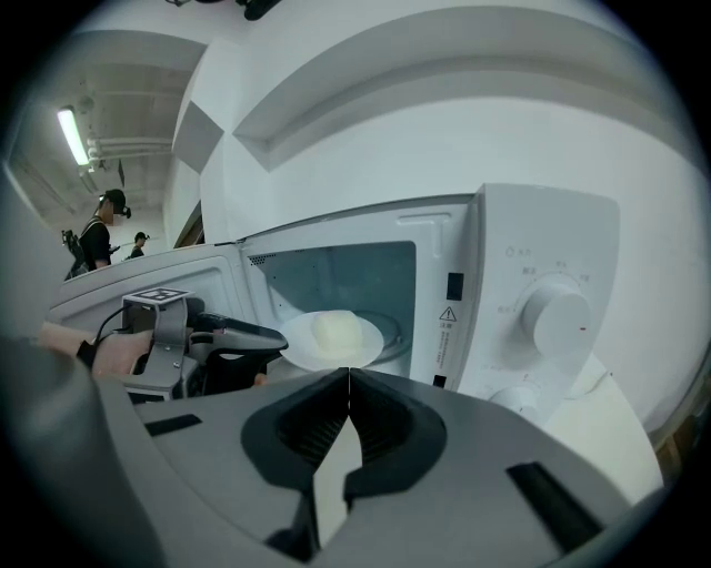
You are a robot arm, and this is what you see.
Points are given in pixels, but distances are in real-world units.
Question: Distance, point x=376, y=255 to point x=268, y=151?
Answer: Approx. 0.662 m.

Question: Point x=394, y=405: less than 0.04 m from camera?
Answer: No.

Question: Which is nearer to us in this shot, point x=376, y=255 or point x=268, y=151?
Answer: Point x=376, y=255.

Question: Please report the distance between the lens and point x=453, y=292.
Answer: Approx. 0.119 m.

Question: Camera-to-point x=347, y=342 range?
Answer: Approx. 0.263 m.

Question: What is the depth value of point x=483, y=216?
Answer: Approx. 0.075 m.

